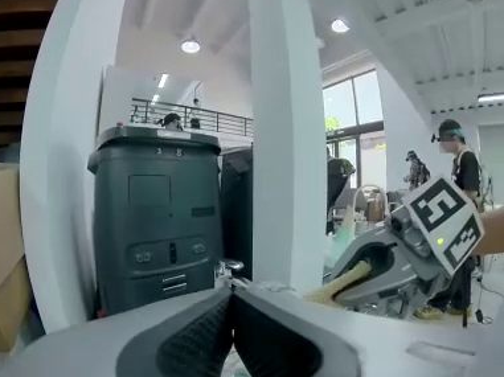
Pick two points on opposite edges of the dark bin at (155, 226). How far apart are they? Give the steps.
Actual span ~ 51.3 cm
Edges: (94, 221), (219, 217)
Apparent span = sqrt((219 - 94)**2 + (221 - 217)**2) = 125 px
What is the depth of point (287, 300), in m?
0.09
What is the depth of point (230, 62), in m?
5.19
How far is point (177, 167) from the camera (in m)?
0.78
